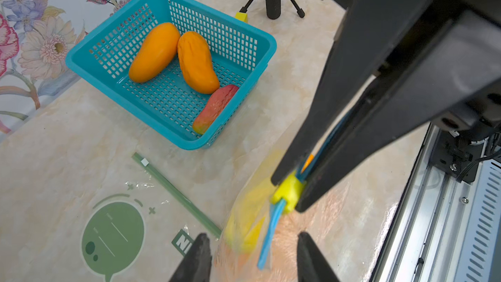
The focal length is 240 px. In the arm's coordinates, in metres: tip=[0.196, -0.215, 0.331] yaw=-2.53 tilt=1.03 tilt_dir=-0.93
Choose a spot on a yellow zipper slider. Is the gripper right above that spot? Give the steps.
Yellow zipper slider: at (287, 194)
Going straight down, the gripper lands at: (264, 264)
Gap right in the image ≈ 0.014 m
Gap up in the image ≈ 0.018 m
Image right, in the arm's axes = (cos(yaw), sin(yaw)) = (cos(-2.53), sin(-2.53)) = (-0.819, -0.574)
Image up, in the arm's axes = (-sin(yaw), cos(yaw)) = (0.574, -0.819)
Move = gap right · image right + gap up · image up = 0.014 · (-0.819, -0.574) + 0.018 · (0.574, -0.819) = (-0.001, -0.023) m
Goal = tip + move = (0.196, -0.215) + (-0.001, -0.023) = (0.195, -0.238) m
Length of the move = √((-0.001)² + (-0.023)²) = 0.023 m
Lined up (within 0.02 m)? 0.023 ≥ 0.02, so no
